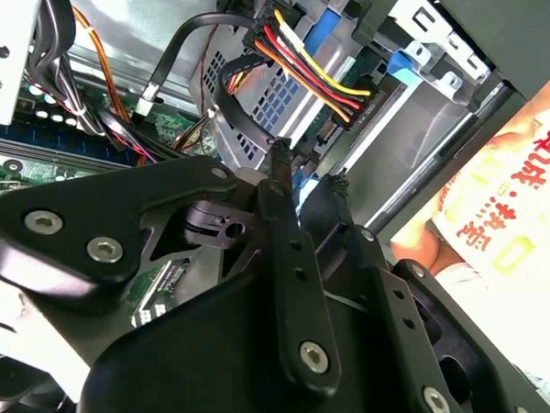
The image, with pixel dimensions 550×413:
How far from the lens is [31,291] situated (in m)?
0.064

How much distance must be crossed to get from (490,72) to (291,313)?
173 millimetres

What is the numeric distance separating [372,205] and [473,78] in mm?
94

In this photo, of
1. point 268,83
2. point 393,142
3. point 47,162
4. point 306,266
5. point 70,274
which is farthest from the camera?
point 47,162

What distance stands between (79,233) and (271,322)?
40 mm

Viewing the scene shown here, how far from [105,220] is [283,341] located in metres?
0.043

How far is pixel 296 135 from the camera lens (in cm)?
18.4

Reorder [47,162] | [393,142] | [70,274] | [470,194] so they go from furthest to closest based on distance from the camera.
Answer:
[470,194] > [47,162] > [393,142] > [70,274]

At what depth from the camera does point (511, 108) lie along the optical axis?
0.646 ft

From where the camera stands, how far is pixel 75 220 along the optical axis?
7.0cm

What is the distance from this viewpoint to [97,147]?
0.871 ft

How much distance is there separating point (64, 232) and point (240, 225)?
0.053 m

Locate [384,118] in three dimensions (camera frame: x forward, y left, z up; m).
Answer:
(0.190, -0.057, 0.046)

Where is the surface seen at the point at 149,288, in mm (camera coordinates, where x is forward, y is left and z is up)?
(328, 113, -74)

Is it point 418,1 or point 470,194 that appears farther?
point 470,194

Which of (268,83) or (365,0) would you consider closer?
(365,0)

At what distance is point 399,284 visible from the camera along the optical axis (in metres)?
0.097

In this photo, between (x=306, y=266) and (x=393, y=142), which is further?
(x=393, y=142)

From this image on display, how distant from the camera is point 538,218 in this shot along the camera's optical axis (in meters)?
0.552

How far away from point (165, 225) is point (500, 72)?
0.568ft

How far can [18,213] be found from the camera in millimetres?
66

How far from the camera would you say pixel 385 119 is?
19.0 cm

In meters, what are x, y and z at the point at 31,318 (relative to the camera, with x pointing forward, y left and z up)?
(0.064, 0.043, -0.020)
